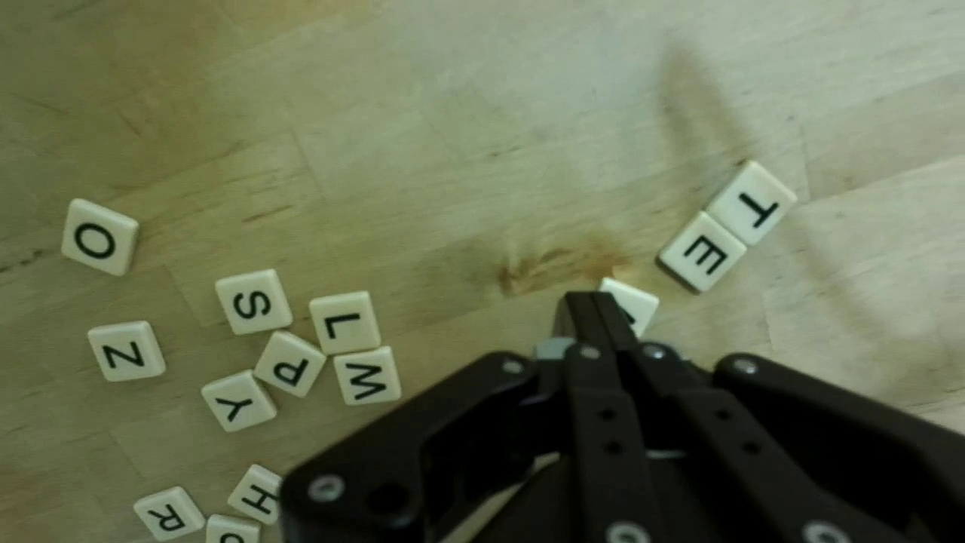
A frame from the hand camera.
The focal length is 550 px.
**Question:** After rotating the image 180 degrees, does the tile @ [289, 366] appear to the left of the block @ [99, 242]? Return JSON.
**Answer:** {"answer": "yes"}

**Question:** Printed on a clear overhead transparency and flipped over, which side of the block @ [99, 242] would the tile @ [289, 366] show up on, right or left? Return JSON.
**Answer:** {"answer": "left"}

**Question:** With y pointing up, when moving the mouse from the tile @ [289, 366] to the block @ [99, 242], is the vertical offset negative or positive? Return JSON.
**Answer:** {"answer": "positive"}

